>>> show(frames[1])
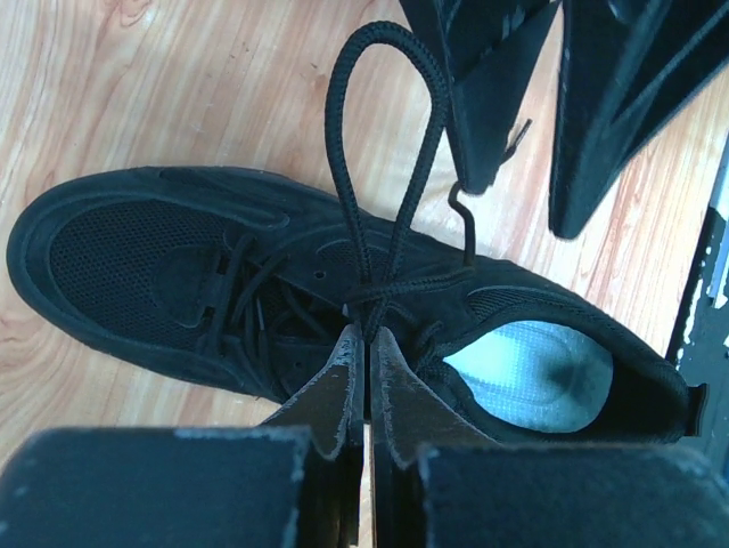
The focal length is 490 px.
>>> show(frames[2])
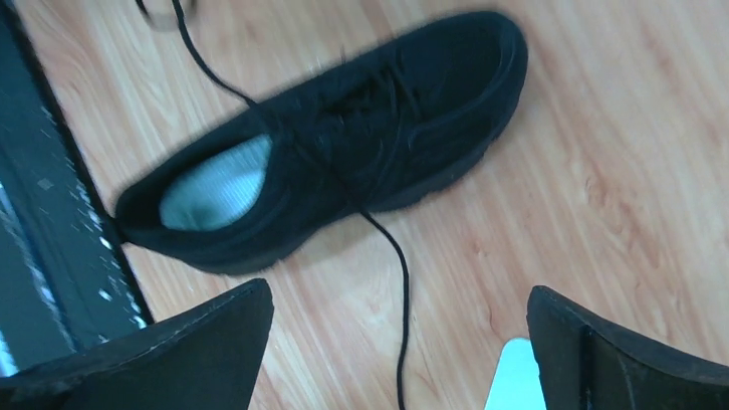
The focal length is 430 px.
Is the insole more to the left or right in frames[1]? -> right
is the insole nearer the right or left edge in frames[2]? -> left
